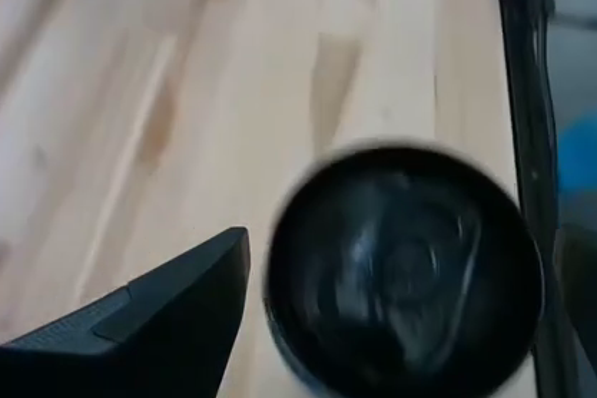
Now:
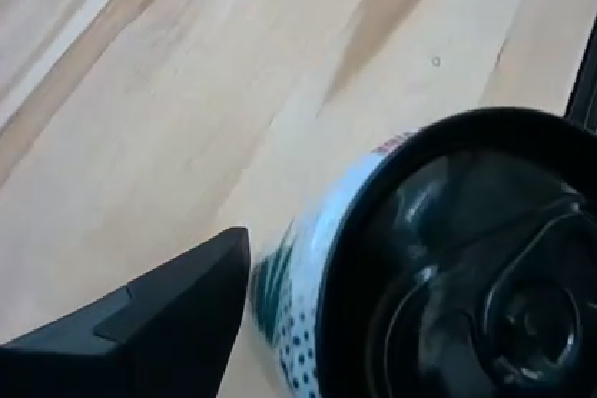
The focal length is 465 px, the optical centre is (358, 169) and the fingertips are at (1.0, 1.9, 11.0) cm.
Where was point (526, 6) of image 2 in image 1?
[441, 44]
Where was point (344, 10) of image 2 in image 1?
[300, 107]
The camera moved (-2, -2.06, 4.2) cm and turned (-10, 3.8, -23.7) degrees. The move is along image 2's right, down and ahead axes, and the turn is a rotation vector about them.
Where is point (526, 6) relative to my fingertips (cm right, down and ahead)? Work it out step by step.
Match in image 1: (441, 44)
Lens distortion: small
With the camera's turn undone = (441, 44) rotated by (10, -3.8, 23.7) degrees = (476, -3)
Disparity in x = 476 - 526 = -50 px
Pixels from centre = 476 - 358 = 118 px
Depth = (focal length × move right - pixels from centre × move ahead) / disparity = (465 × (-2) - 118 × 4.2) / (-50) = (-930 - 495.6) / (-50) = -1425.6 / (-50) = 28.5 cm
Right of the camera = (x - centre x) × depth / focal length = (526 - 358) × 28.5 / 465 = 10.3 cm
Down from the camera = (y - centre y) × depth / focal length = (6 - 169) × 28.5 / 465 = -10.0 cm
Offset = (right, down, depth) - fingertips = (10.3, -10.0, 28.5) - (1.0, 1.9, 11.0) = (9.3, -11.9, 17.5) cm
Between the fingers? no
